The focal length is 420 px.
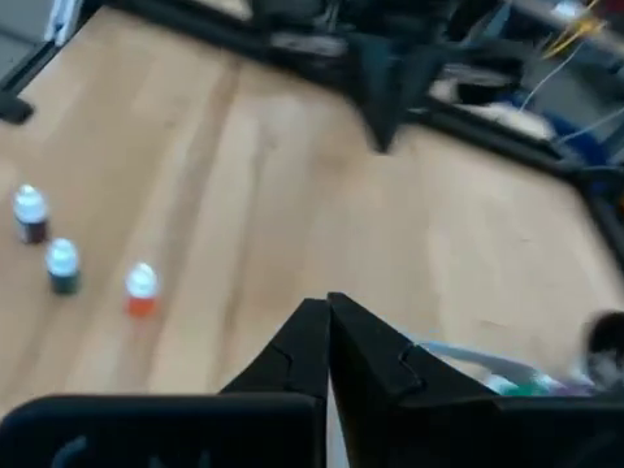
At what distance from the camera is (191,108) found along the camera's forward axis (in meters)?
0.44

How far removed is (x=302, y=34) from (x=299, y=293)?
7.62 inches

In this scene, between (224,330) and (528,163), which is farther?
(528,163)

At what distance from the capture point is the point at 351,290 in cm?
37.1

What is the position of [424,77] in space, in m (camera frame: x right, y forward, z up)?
(0.075, 0.289, 0.104)

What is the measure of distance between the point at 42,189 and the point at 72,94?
0.401 feet

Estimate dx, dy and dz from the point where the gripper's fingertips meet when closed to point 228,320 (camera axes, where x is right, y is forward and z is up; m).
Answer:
(-0.065, 0.197, -0.043)

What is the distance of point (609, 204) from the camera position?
2.144 feet

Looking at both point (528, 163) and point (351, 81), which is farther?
point (528, 163)

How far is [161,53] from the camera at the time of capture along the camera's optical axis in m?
0.47

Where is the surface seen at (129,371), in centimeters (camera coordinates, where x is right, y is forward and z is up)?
(-11.4, 25.7, -8.6)

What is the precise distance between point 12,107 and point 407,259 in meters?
0.38

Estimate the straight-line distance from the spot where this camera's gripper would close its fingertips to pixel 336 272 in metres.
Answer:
0.27

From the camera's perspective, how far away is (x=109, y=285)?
286mm

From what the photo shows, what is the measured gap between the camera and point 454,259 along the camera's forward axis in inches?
17.79

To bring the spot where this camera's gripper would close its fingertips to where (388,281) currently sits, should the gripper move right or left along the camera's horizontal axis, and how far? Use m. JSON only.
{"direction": "right", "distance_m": 0.065}

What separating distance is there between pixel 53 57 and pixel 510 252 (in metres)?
0.53

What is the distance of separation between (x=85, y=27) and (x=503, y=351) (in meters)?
0.54

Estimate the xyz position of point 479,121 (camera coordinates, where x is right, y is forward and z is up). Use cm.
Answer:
(24.7, 64.7, 16.7)

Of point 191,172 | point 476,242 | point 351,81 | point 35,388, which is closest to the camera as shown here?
point 35,388

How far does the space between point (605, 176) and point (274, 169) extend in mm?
531

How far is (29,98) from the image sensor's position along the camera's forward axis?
360 mm

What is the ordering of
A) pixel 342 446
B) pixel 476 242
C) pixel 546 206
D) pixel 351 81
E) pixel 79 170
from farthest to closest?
pixel 546 206 → pixel 476 242 → pixel 79 170 → pixel 351 81 → pixel 342 446

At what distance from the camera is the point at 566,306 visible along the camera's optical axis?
47.8 centimetres

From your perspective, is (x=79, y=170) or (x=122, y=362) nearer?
(x=122, y=362)

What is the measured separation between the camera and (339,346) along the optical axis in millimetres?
87

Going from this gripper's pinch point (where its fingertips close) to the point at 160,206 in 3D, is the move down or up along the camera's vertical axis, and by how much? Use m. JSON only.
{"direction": "up", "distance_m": 0.043}
